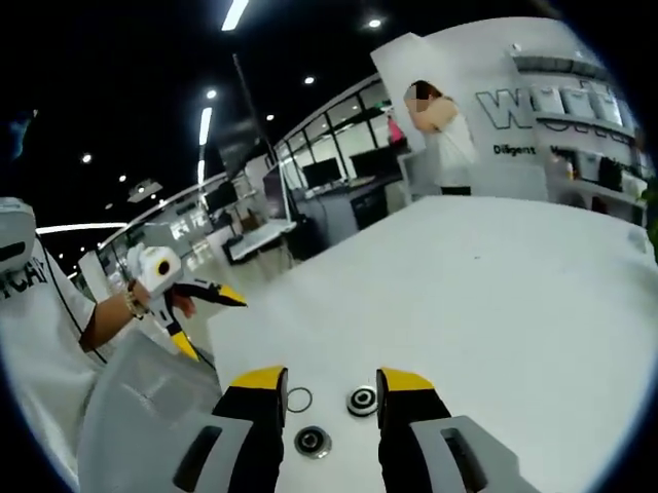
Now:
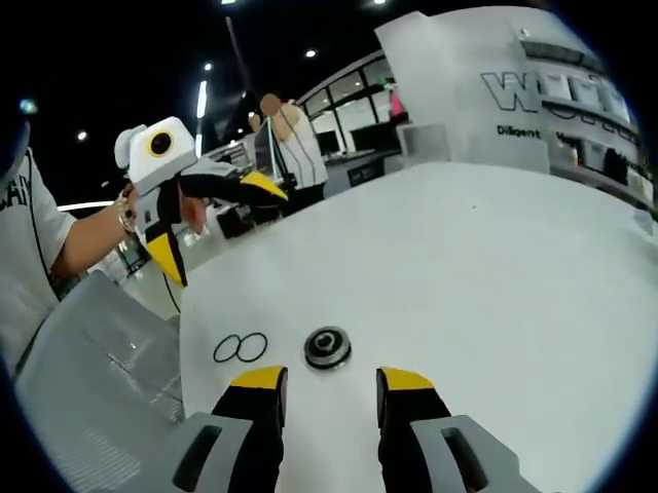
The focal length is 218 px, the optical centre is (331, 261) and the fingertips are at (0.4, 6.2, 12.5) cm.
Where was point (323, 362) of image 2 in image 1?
[362, 412]
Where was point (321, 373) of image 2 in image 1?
[360, 419]
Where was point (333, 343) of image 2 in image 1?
[370, 399]
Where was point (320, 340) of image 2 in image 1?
[359, 396]
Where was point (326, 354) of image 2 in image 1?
[364, 407]
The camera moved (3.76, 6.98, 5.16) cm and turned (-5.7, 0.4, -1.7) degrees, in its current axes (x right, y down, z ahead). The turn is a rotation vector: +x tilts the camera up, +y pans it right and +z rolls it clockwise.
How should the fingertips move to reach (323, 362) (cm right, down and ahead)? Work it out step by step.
Match in image 1: (362, 412)
Lens distortion: too large to triangulate
Depth: about 17.2 cm
Right of the camera: about -0.7 cm
Down from the camera: about 8.6 cm
From the fingertips = (right, down, depth) - fingertips = (-0.7, 8.6, 17.2) - (0.4, 6.2, 12.5) = (-1.1, 2.4, 4.7) cm
Between the fingers? no
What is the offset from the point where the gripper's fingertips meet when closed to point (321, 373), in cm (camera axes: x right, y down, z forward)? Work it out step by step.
Match in image 1: (360, 419)
Lens distortion: too large to triangulate
Depth: about 18.0 cm
Right of the camera: about -0.9 cm
Down from the camera: about 10.2 cm
From the fingertips = (right, down, depth) - fingertips = (-0.9, 10.2, 18.0) - (0.4, 6.2, 12.5) = (-1.3, 4.0, 5.5) cm
Between the fingers? no
